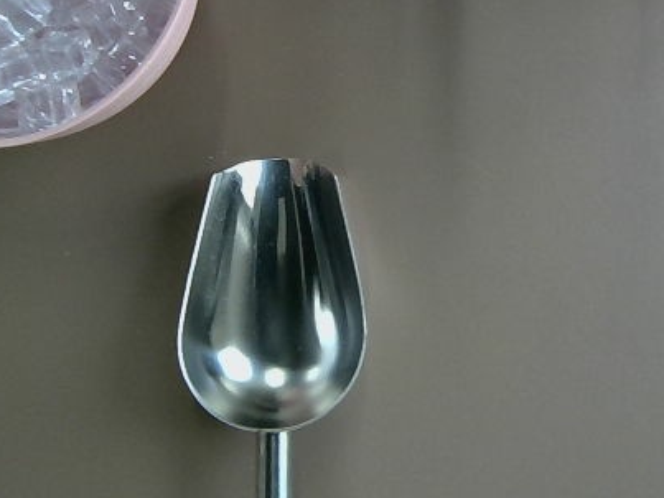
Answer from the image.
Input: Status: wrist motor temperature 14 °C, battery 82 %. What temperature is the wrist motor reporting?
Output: The wrist motor is reporting 14 °C.
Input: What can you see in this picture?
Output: A shiny metal scoop is seen above a plain brownish-grey surface, with part of a pink round container holding clear pieces in the top left corner.
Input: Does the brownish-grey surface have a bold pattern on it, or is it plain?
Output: It is plain, with no bold pattern.
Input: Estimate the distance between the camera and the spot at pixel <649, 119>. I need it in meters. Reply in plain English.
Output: The photo places the spot at pixel <649, 119> at a depth of 0.420 m.
